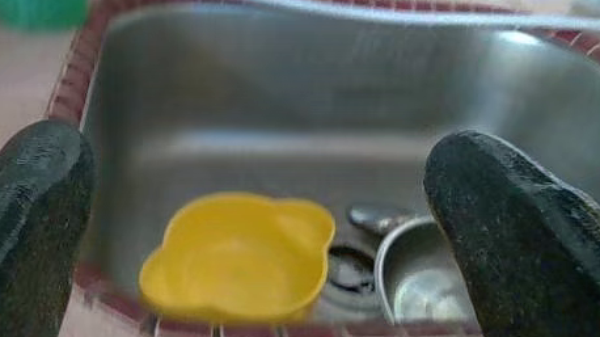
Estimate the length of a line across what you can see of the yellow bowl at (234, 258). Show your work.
Actual size: about 11.0 cm
Opposite edges: (155, 250), (327, 269)
Size in pixels = sqrt((327 - 155)^2 + (269 - 250)^2) = 173 px
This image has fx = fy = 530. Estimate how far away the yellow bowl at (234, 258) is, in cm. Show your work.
Distance from the camera = focal length * actual size / size in pixels = 530 * 11.0 / 173 = 33.7 cm
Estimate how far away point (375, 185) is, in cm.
49.5
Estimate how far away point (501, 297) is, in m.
0.078
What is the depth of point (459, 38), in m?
0.473
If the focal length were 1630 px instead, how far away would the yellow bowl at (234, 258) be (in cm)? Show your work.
Distance from the camera = focal length * actual size / size in pixels = 1630 * 11.0 / 173 = 103.6 cm
